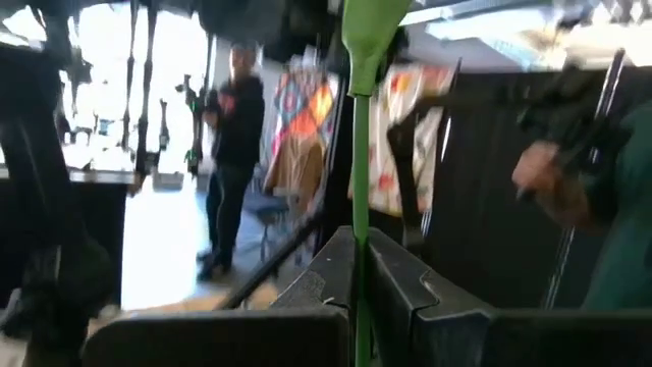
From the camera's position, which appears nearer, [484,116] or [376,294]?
[376,294]

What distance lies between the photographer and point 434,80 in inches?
88.05

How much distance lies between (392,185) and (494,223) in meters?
0.729

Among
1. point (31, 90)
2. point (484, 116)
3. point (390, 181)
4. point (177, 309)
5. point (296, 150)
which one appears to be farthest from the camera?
point (296, 150)

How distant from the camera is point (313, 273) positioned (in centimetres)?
7.2

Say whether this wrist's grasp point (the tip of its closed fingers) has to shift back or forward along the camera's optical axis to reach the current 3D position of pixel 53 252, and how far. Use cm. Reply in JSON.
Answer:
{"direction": "forward", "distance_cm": 25.9}

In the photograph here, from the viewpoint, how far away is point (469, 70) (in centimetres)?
209.2

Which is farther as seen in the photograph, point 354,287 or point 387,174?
point 387,174

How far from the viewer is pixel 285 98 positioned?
3.309 metres

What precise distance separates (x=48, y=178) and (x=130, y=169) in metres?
1.473

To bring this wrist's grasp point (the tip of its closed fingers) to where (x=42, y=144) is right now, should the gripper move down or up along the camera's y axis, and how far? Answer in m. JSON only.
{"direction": "up", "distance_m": 0.066}

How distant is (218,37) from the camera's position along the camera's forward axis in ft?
0.717

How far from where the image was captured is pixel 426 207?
7.510 feet

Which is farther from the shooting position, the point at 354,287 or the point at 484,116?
the point at 484,116

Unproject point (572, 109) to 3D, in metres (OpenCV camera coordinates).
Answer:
(0.432, -0.137, 0.581)

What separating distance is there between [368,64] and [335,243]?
0.053m

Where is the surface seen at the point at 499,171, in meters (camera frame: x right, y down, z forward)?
(1.019, -0.089, 1.963)

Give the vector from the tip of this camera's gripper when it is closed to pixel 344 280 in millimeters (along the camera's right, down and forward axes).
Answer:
(-7, 1, -41)

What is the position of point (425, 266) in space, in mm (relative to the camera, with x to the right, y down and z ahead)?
(22, 18, 76)

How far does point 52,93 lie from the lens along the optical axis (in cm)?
36.6

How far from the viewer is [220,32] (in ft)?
0.708

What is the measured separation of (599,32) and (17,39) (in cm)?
421.6

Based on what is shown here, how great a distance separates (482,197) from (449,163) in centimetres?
29.9

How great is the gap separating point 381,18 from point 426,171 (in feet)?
7.496

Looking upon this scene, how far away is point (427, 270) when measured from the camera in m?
0.073

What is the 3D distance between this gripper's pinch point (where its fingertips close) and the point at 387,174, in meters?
2.380

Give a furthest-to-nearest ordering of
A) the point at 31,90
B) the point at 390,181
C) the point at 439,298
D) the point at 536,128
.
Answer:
the point at 390,181 → the point at 536,128 → the point at 31,90 → the point at 439,298
